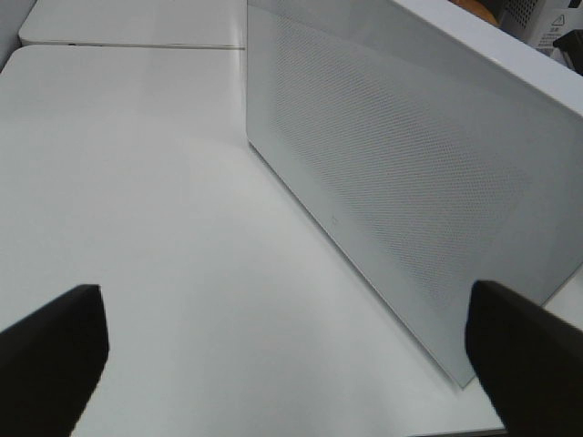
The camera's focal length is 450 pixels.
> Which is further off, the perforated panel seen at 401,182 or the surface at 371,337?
the surface at 371,337
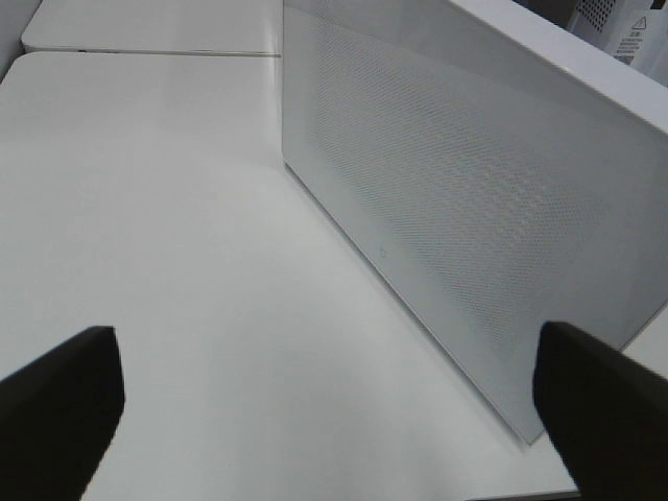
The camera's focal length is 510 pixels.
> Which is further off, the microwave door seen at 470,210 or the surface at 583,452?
the microwave door seen at 470,210
